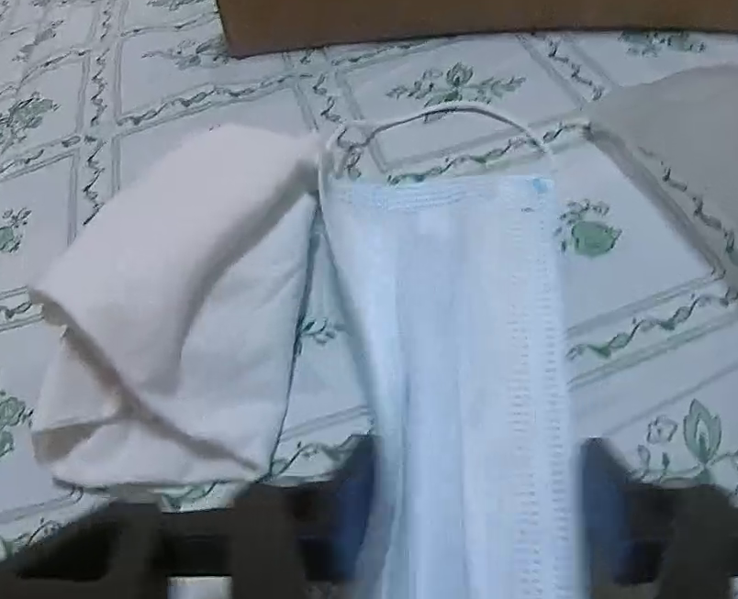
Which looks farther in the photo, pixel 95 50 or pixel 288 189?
pixel 95 50

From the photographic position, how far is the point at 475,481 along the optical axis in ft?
0.532

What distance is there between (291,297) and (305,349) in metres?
0.015

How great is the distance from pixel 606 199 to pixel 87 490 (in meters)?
0.184

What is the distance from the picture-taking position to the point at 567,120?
0.796 ft

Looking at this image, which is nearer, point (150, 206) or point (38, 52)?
point (150, 206)

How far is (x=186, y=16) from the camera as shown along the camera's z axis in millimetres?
339

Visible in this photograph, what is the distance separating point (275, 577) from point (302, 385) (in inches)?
4.41

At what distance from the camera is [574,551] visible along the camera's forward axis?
0.147 m

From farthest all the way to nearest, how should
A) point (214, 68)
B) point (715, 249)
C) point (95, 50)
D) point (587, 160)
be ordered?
point (95, 50)
point (214, 68)
point (587, 160)
point (715, 249)

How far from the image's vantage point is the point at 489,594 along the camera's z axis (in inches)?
5.67

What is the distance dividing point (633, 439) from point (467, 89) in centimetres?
15.9

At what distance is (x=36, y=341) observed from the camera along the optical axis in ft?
0.697

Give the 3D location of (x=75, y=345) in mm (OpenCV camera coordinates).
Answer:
(-82, 13, 178)

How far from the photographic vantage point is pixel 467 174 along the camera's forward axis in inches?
9.10

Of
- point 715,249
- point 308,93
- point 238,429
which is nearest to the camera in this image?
point 238,429

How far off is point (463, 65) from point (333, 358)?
0.485 feet

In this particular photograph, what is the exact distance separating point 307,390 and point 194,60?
195mm

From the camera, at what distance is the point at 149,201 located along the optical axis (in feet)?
0.619

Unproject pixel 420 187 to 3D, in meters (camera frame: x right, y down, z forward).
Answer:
(0.017, -0.037, 0.226)

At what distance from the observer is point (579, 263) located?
0.200m

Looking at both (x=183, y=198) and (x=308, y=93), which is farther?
(x=308, y=93)

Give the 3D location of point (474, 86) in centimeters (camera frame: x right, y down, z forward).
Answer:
(4.0, -8.5, 26.3)
